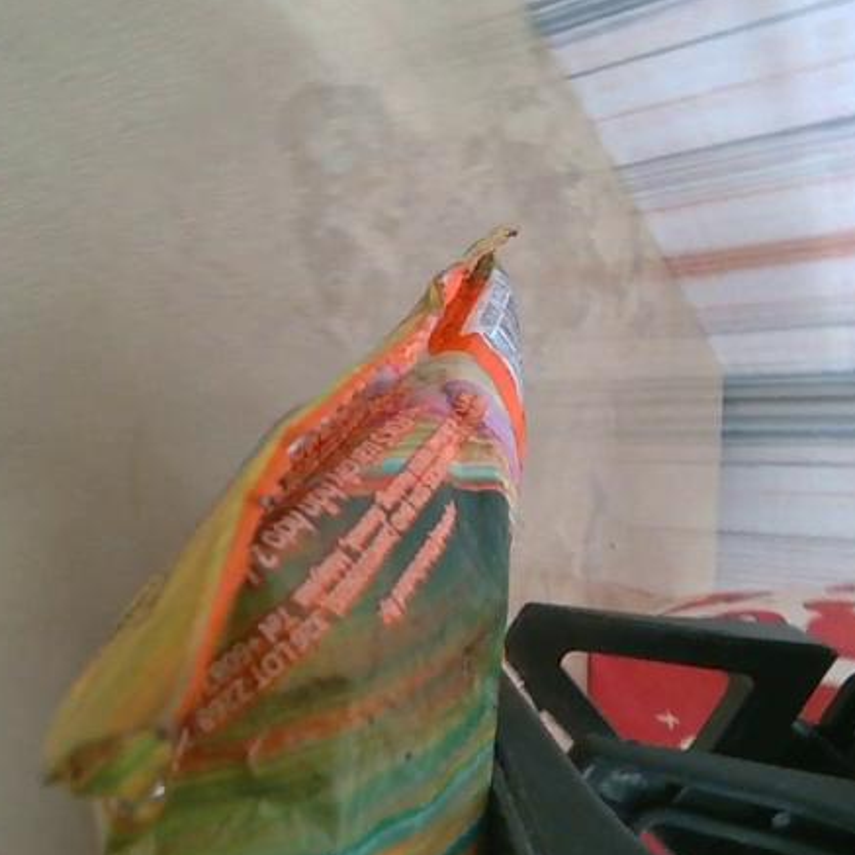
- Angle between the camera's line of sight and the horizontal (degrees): 29 deg
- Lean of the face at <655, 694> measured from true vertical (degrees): 0 deg
